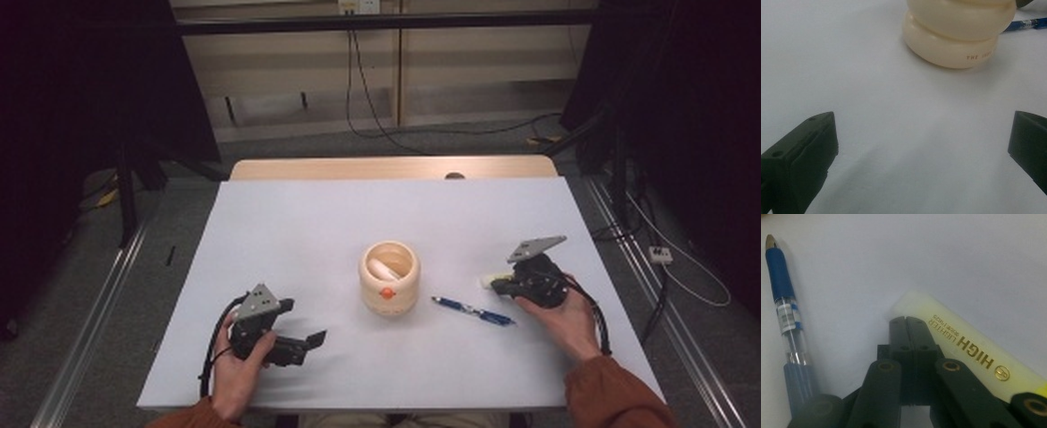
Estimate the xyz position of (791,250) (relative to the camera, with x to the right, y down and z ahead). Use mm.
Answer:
(-78, -50, 135)

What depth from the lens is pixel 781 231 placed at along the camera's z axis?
0.141 m

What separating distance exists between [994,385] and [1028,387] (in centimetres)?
1.3

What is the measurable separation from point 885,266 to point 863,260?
0.016 metres

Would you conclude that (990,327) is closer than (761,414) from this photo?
No

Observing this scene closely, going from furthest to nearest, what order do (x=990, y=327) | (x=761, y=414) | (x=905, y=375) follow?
(x=990, y=327) → (x=761, y=414) → (x=905, y=375)

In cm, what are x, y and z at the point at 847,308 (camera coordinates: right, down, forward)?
(-3.5, -0.8, 12.2)

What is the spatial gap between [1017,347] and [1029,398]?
0.224 feet

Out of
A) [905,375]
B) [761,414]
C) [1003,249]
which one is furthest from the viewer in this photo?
[1003,249]

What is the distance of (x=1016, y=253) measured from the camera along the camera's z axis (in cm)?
14.6

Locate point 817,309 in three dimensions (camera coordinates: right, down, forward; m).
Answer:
(-0.053, -0.007, 0.121)

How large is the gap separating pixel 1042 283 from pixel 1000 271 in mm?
27

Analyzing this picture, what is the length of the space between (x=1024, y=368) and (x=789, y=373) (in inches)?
4.35

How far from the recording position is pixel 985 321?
0.126 metres

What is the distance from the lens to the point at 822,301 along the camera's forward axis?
0.403 feet

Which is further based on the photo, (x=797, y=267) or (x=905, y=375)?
(x=797, y=267)

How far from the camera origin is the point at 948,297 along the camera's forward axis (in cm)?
13.0

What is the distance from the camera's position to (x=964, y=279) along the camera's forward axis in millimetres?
136

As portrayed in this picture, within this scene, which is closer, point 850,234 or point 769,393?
point 769,393

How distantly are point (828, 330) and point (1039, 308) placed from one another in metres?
0.128

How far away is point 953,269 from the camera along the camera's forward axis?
13.8 cm

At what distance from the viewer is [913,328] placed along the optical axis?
9.0 centimetres

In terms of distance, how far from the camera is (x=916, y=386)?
7.6 cm
